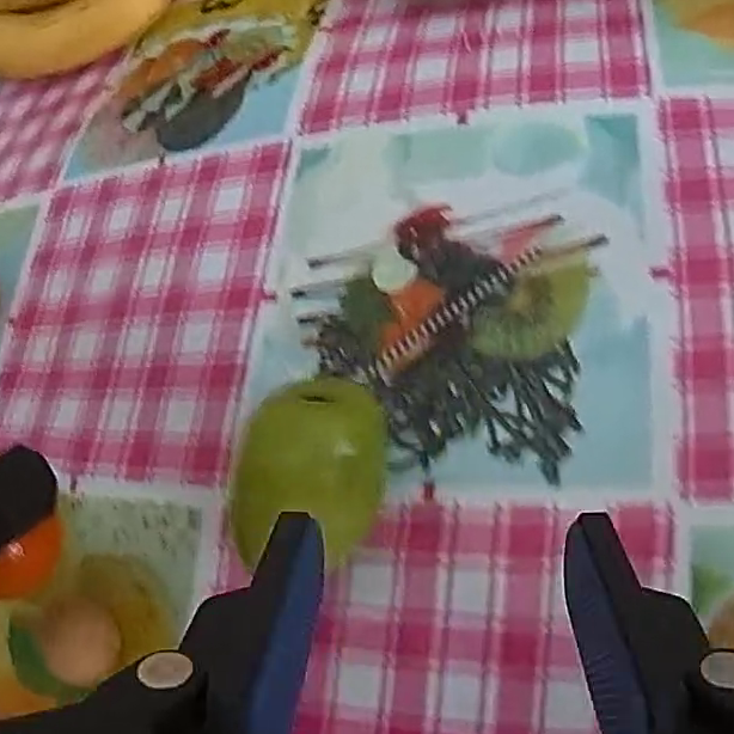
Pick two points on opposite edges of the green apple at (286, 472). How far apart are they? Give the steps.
True size: about 3.5 cm
Endpoints: (233, 472), (387, 472)
Apparent size = 387 - 233 = 154 px
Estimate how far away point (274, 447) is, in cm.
15.4
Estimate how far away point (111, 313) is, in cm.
24.6
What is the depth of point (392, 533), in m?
0.18
